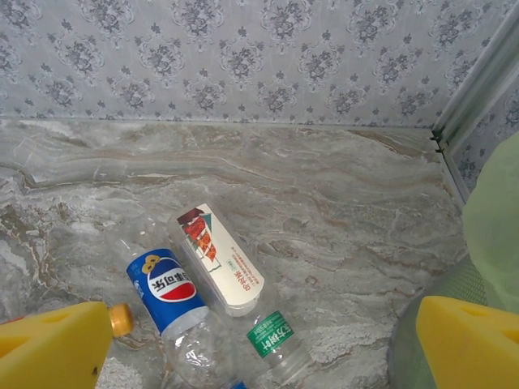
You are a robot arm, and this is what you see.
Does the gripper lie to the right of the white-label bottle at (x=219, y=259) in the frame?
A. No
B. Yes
B
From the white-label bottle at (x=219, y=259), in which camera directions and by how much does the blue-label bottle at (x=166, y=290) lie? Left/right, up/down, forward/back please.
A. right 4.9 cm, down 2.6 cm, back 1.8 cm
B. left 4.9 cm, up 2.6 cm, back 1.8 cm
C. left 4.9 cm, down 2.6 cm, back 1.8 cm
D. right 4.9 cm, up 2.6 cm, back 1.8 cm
C
